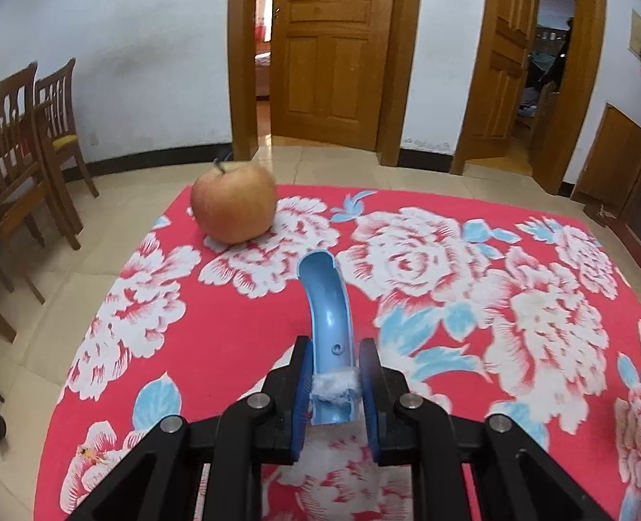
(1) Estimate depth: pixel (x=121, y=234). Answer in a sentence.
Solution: The depth of pixel (x=121, y=234) is 1138 mm.
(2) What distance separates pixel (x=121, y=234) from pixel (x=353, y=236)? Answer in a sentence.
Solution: The actual distance between pixel (x=121, y=234) and pixel (x=353, y=236) is close to 1320 mm.
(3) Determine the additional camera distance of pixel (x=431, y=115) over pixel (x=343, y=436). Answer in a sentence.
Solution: Along the viewing axis, pixel (x=431, y=115) lies beyond pixel (x=343, y=436) by 1301 mm.
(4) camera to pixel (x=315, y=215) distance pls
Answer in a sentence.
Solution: Pixel (x=315, y=215) sits 269 mm from the camera.
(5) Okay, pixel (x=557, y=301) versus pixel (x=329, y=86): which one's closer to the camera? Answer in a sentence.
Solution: Pixel (x=557, y=301) and pixel (x=329, y=86) differ in depth, and the closer of them is pixel (x=557, y=301).
